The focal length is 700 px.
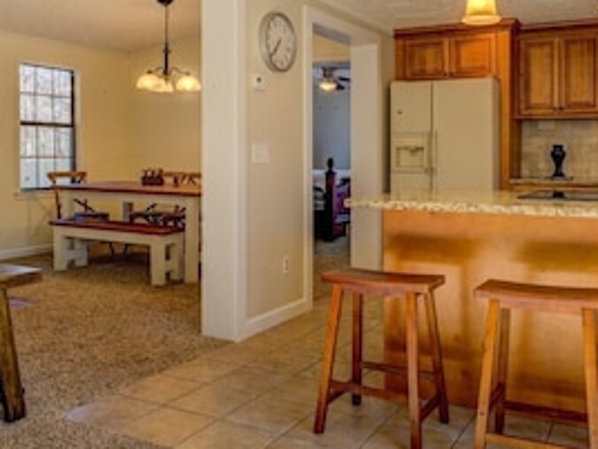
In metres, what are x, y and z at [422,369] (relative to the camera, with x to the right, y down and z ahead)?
(0.54, 0.64, 3.07)

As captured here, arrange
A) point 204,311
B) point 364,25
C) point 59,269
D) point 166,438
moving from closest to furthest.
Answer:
point 166,438, point 204,311, point 364,25, point 59,269

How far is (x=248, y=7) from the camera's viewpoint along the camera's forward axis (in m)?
4.12

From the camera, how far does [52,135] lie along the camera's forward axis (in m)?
8.00

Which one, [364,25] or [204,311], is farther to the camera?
[364,25]

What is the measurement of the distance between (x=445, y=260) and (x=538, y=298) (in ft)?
2.34

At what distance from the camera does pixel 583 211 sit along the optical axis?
2451mm

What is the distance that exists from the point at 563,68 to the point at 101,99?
5.25m

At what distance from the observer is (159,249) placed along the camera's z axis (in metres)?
5.89

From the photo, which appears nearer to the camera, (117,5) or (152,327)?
(152,327)

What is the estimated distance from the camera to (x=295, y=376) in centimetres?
346

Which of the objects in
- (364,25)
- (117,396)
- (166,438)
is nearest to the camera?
(166,438)

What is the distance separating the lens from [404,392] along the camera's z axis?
2.96m

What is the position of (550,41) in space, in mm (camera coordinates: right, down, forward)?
(2044, -1483, 5772)

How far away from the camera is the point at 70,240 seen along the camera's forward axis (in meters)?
6.84

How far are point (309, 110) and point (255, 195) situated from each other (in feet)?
2.88

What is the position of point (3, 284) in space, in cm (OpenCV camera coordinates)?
(-113, 23, 270)

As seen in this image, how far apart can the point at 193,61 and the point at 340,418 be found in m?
6.17

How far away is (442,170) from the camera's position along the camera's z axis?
563 centimetres

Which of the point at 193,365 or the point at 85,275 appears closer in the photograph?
the point at 193,365

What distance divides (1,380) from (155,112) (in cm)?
617

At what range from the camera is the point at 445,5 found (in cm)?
507

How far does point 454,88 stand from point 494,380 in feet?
11.5
